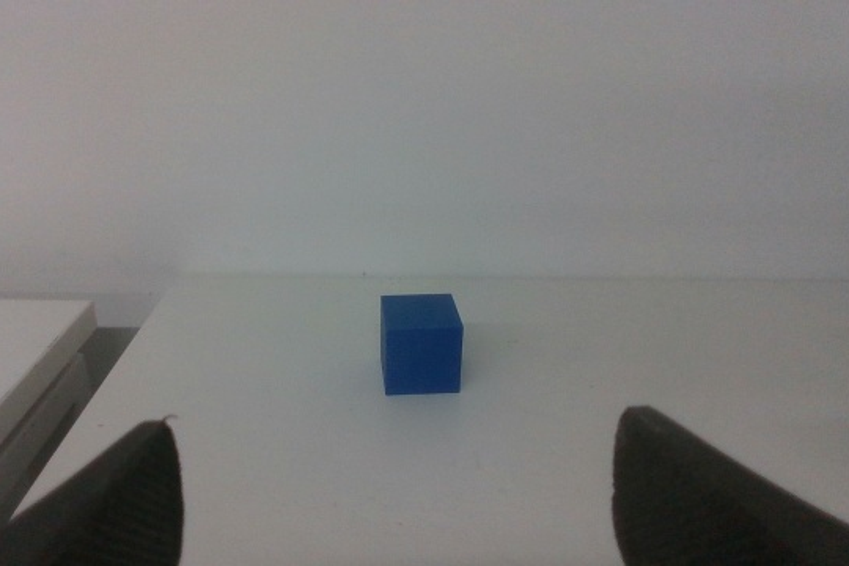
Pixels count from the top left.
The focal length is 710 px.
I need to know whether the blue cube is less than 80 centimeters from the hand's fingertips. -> Yes.
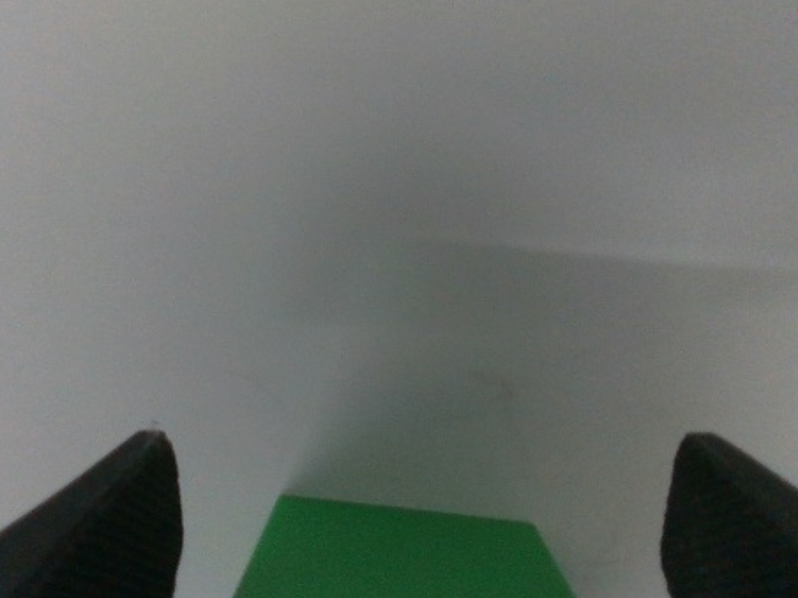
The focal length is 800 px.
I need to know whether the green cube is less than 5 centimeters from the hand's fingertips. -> Yes.
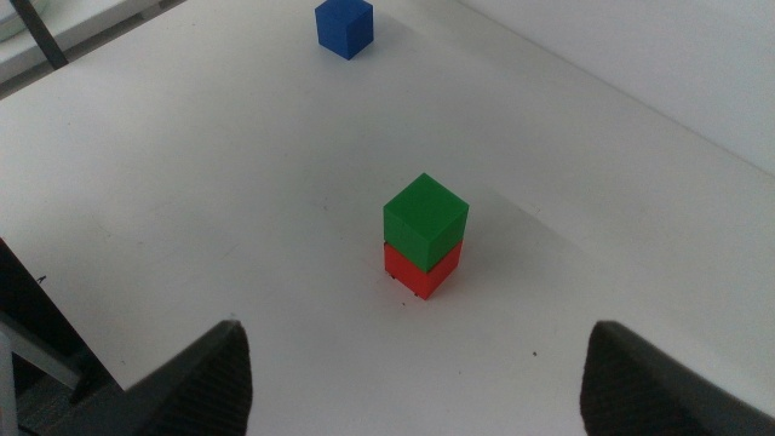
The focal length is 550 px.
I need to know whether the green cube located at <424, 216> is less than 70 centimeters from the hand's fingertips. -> Yes.
